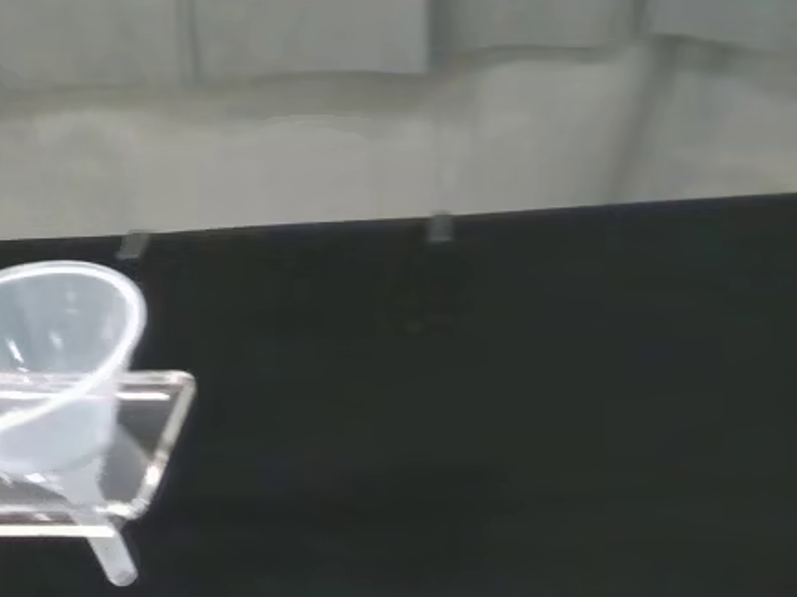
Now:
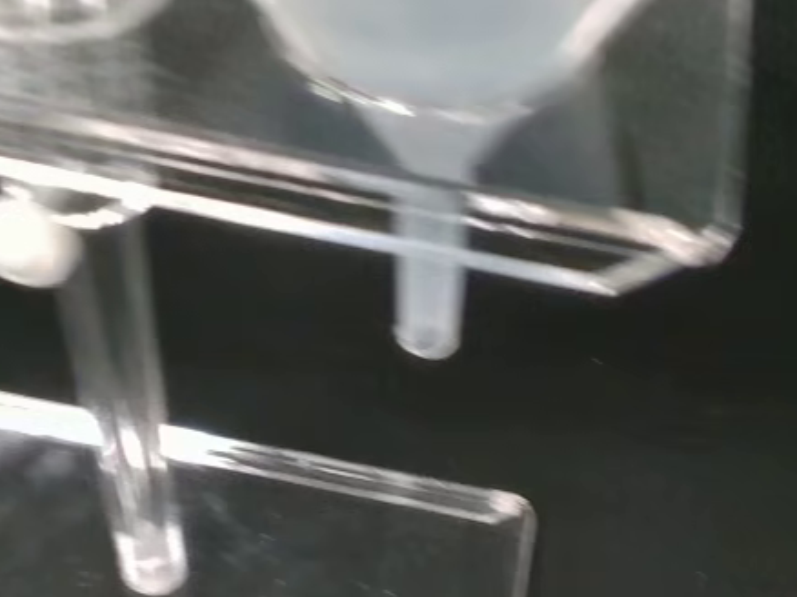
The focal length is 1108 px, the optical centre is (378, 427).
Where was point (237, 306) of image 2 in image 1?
[100, 586]
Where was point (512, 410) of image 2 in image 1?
out of view
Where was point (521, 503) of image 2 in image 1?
out of view
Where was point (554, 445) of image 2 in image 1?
out of view
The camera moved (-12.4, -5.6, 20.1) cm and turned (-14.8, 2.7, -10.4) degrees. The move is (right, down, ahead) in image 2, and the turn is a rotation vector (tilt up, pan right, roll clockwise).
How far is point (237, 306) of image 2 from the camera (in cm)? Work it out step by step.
Match in image 1: (100, 586)
Lens distortion: small
Corrected for the turn = (100, 586) rotated by (14.8, -2.7, 10.4) degrees = (45, 241)
Shift in x = 45 - 237 = -192 px
Pixels from centre = 45 - 378 = -333 px
Depth = (focal length * move right - pixels from centre * move ahead) / shift = (1108 * (-12.4) - (-333) * 20.1) / (-192) = (-13739.2 - (-6693.3)) / (-192) = -7045.9 / (-192) = 36.7 cm
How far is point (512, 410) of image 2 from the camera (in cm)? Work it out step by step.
Match in image 1: out of view, so can't triangulate
Estimated depth ~ 35.2 cm
